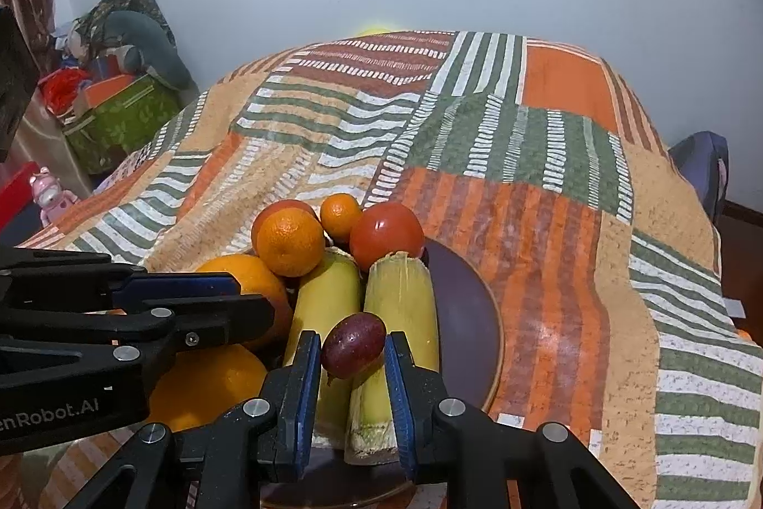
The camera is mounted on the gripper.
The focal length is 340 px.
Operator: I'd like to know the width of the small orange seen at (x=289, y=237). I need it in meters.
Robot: 0.036 meters
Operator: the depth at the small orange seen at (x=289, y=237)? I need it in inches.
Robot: 6.9 inches
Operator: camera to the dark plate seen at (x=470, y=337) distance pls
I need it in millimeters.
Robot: 158 millimeters
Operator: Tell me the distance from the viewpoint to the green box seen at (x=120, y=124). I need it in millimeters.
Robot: 1097 millimeters
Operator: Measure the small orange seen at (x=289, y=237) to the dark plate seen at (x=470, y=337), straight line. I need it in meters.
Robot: 0.104 meters
